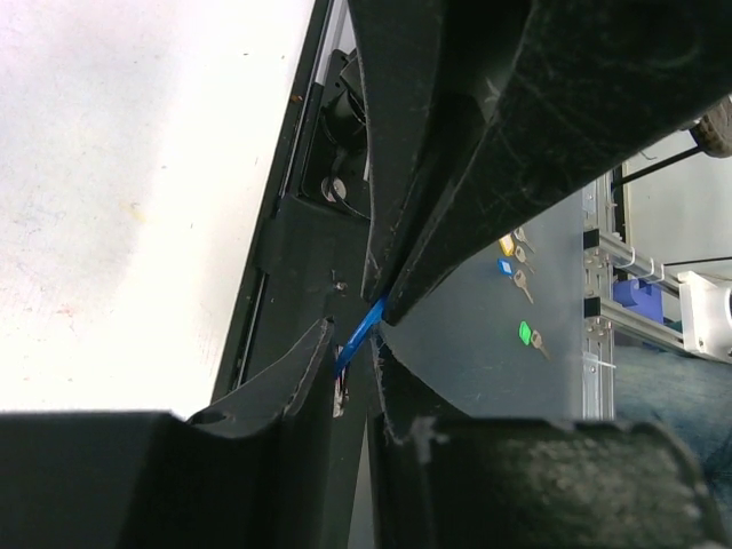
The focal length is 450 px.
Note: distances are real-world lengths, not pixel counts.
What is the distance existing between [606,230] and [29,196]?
797 mm

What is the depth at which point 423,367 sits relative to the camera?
51.5cm

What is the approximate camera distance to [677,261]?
2.023 meters

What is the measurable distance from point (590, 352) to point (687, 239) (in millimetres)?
1758

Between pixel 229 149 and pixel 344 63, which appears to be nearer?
pixel 229 149

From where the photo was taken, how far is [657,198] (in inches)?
85.18

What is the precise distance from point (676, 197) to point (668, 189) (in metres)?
0.060

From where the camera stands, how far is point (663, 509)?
2.9 centimetres

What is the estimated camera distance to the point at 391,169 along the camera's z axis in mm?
95

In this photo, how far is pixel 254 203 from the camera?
0.444 metres

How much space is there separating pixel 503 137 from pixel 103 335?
0.370m

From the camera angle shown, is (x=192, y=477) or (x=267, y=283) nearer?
(x=192, y=477)

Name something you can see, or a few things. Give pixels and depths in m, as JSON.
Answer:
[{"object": "key", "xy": [538, 341], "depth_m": 0.623}, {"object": "blue tag", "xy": [361, 329], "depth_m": 0.138}]

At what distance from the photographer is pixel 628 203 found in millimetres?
2278

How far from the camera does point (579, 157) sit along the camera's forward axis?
0.204ft

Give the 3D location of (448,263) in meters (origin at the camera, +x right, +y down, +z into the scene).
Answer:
(0.020, -0.004, 0.103)

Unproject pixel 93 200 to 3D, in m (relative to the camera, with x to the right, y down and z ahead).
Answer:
(-0.223, -0.065, 0.368)

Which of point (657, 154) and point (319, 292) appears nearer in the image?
point (319, 292)
